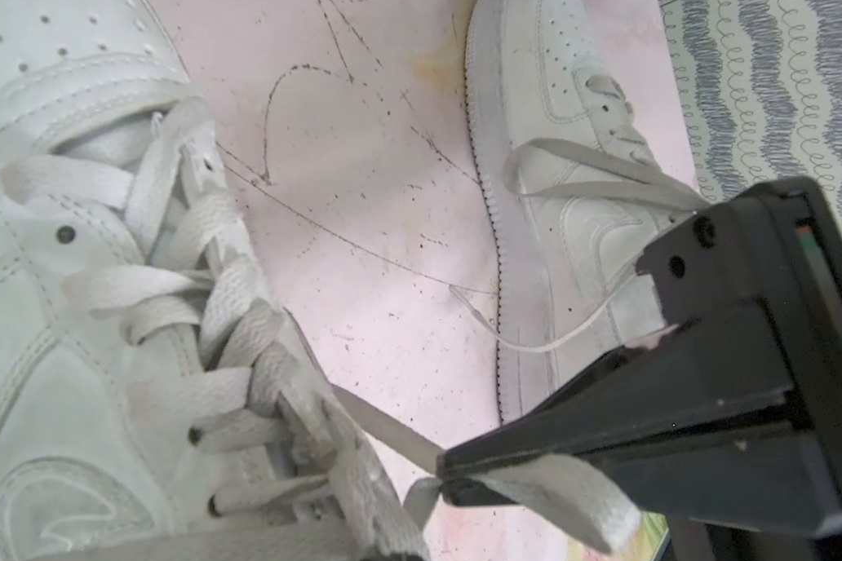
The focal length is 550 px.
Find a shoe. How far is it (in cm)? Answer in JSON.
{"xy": [580, 194], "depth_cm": 28.5}
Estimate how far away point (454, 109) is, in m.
0.322
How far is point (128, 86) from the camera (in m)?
0.133
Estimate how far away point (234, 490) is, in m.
0.112
